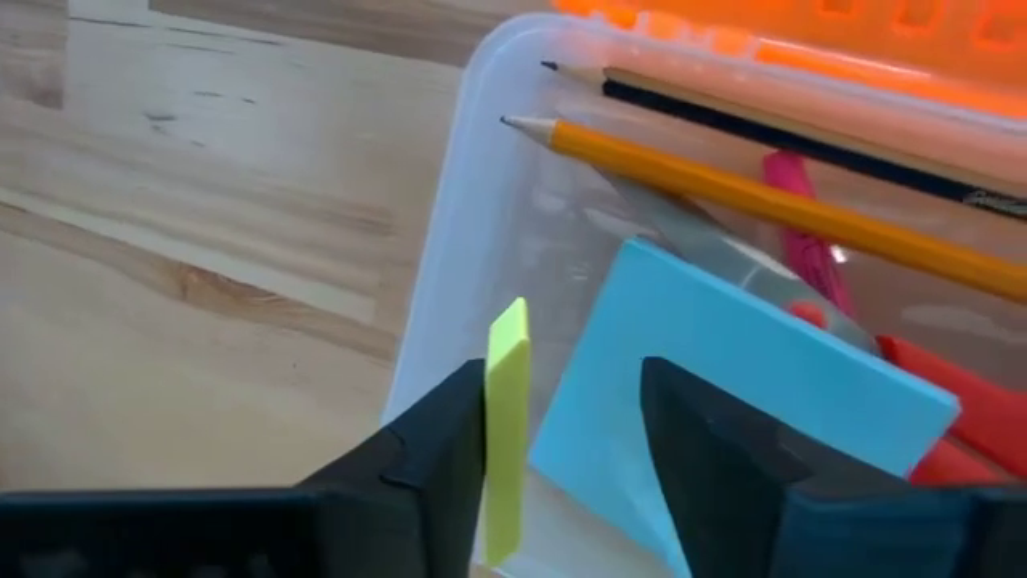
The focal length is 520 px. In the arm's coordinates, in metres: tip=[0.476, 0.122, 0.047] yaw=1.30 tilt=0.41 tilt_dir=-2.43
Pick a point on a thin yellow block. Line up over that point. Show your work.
Thin yellow block: at (506, 426)
Where the gripper would land: (598, 348)
Error right in the image ≈ -0.008 m
Error up in the image ≈ -0.004 m
Image right, in the arm's axes = (cos(yaw), sin(yaw)) = (cos(1.30), sin(1.30)) = (0.267, 0.964)
Image up, in the arm's axes = (-sin(yaw), cos(yaw)) = (-0.964, 0.267)
Move = error right * image right + error up * image up = -0.008 * (0.267, 0.964) + (-0.004) * (-0.964, 0.267) = (0.002, -0.009) m
Target = tip + move = (0.476, 0.122) + (0.002, -0.009) = (0.478, 0.113) m
Distance to move = sqrt(0.002^2 + (-0.009)^2) = 0.009 m
Lined up before moving (within 0.02 m)? 0.009 < 0.02, so yes
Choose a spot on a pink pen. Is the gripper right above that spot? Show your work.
Pink pen: at (812, 262)
Where the gripper would land: (598, 348)
Error right in the image ≈ 0.050 m
Error up in the image ≈ 0.023 m
Image right, in the arm's axes = (cos(yaw), sin(yaw)) = (cos(1.30), sin(1.30)) = (0.267, 0.964)
Image up, in the arm's axes = (-sin(yaw), cos(yaw)) = (-0.964, 0.267)
Move = error right * image right + error up * image up = 0.050 * (0.267, 0.964) + 0.023 * (-0.964, 0.267) = (-0.009, 0.054) m
Target = tip + move = (0.476, 0.122) + (-0.009, 0.054) = (0.467, 0.176) m
Distance to move = sqrt((-0.009)^2 + 0.054^2) = 0.055 m
Lined up (within 0.02 m)? 0.055 >= 0.02, so no
